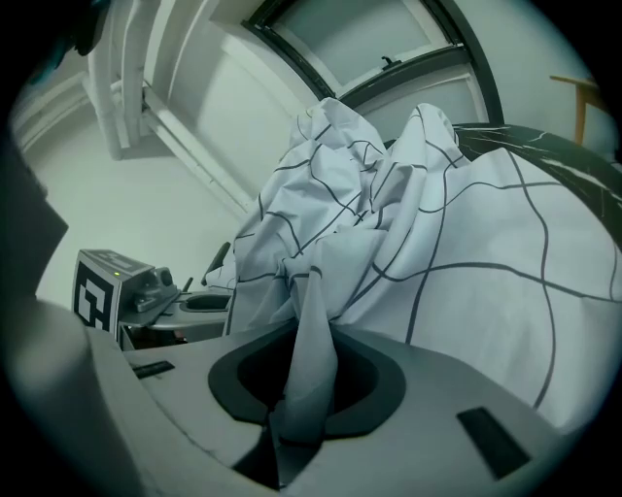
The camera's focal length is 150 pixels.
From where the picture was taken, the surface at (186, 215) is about 0.95 m away.
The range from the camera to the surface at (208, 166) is 0.75 m.
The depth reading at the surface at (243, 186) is 1.08 m.
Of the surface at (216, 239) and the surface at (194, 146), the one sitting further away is the surface at (216, 239).
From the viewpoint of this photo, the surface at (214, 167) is 0.77 m away.
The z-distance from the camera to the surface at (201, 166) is 0.76 m.
